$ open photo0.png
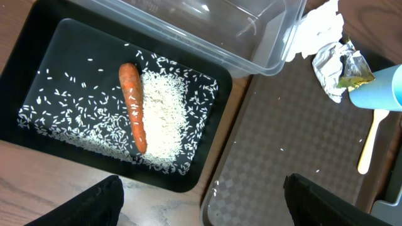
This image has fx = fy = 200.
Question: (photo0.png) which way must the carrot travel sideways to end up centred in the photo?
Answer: right

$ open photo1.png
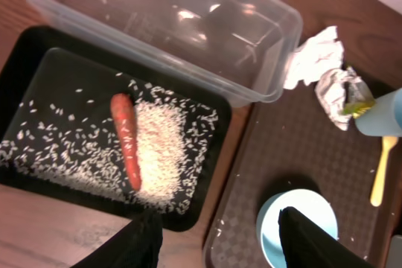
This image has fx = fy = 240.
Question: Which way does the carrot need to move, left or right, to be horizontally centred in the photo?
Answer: right

